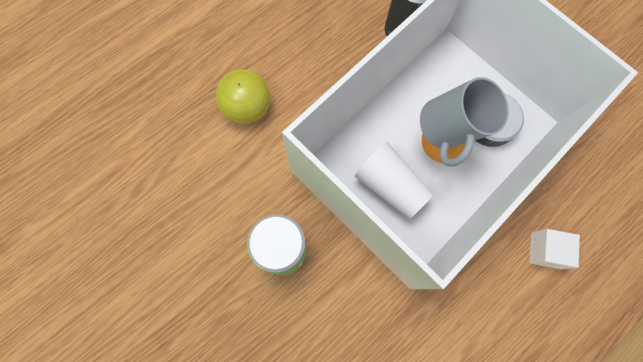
Tell me how far into the scene the cube @ [555, 249] sits, measured from the camera.
60.4 cm
What's the depth to the spot at [640, 80]?
72.6 cm
How much more distant than the mug @ [453, 122] is the spot at [569, 105]?
13.1 cm
Tell me the distance between the camera and the can @ [277, 244].
53.8 cm
Can you tell how far the cup @ [394, 181] is from the camera?
60.4 cm
